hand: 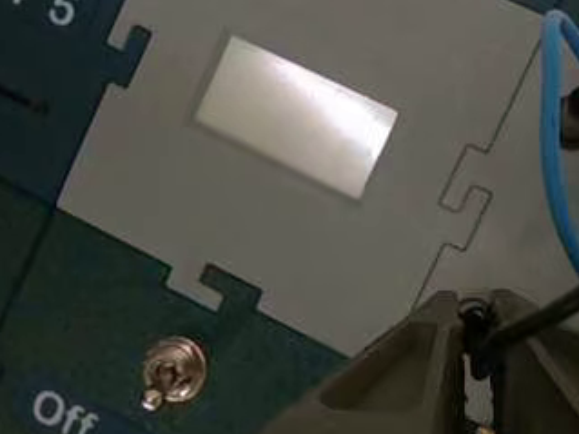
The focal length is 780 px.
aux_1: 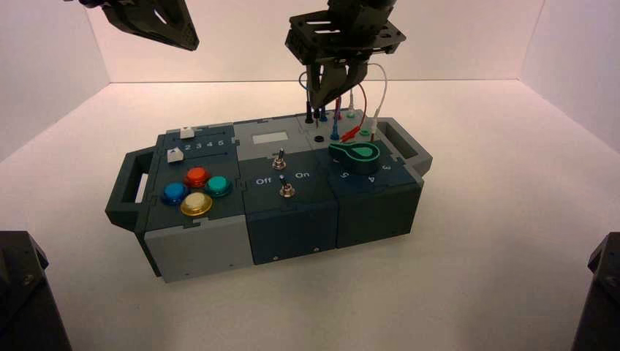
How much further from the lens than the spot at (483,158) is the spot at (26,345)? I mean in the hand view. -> about 3.8cm
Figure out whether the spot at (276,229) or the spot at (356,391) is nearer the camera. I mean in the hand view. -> the spot at (356,391)
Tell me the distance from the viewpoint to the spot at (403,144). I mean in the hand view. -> about 19.5cm
